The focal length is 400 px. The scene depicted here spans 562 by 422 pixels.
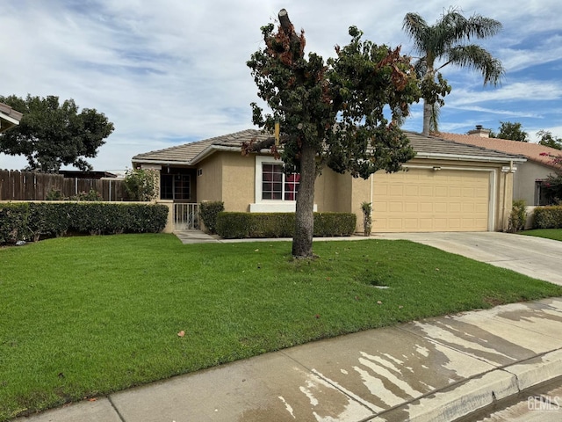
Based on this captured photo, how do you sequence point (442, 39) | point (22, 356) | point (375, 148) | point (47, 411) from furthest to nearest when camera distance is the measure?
point (442, 39), point (375, 148), point (22, 356), point (47, 411)

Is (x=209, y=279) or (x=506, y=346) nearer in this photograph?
(x=506, y=346)

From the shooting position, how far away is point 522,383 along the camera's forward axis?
13.0 ft

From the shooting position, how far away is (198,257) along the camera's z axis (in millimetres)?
8180

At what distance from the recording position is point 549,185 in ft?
66.2

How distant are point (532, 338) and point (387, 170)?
4249 mm

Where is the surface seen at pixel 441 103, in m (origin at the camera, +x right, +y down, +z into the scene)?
(3.04, -2.04, 7.55)

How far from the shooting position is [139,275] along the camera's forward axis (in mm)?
6656

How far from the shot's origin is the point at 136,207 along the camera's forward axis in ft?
41.7

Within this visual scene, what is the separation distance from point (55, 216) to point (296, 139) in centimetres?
807

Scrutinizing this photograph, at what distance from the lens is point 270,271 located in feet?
23.1

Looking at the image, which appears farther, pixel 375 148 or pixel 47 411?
pixel 375 148

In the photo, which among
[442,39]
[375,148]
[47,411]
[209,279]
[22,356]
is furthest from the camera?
[442,39]

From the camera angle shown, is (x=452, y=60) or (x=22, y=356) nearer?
(x=22, y=356)

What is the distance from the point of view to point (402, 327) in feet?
17.2

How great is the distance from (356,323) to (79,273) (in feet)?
15.4

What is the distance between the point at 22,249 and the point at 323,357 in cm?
851

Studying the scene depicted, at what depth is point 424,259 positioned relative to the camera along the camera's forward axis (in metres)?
9.00

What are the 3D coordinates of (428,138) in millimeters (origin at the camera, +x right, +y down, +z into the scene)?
(6563, -3214, 17641)

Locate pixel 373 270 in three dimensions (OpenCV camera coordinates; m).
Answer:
(1.80, 1.15, 7.72)

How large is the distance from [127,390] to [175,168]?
56.2ft

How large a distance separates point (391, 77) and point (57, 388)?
610 centimetres

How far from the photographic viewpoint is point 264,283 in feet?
20.7
